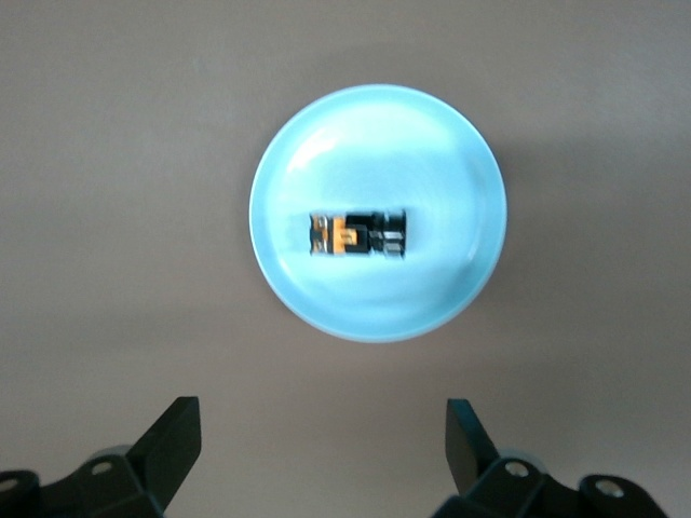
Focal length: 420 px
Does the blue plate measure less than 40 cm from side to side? Yes.
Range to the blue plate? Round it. 30 cm.
